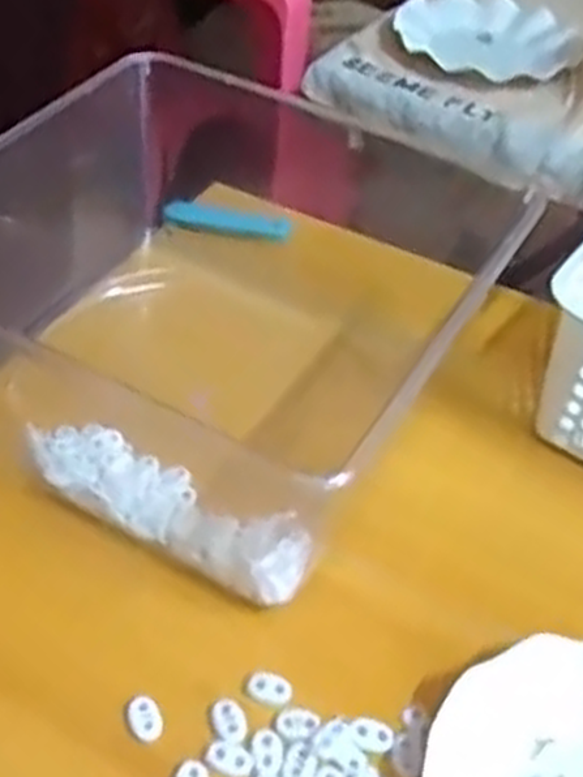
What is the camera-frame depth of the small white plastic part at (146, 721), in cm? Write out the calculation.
Opposite edges: (144, 695), (144, 743)
Actual size parallel to the image plane: about 2.4 cm
Apparent size = 743 - 695 = 48 px
Focal length: about 1020 px
Depth = focal length * actual size / apparent size = 1020 * 2.4 / 48 = 51.0 cm
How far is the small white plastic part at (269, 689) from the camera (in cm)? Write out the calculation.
Opposite edges: (245, 690), (293, 690)
Actual size parallel to the image plane: about 2.4 cm
Apparent size = 293 - 245 = 48 px
Depth = focal length * actual size / apparent size = 1020 * 2.4 / 48 = 51.0 cm
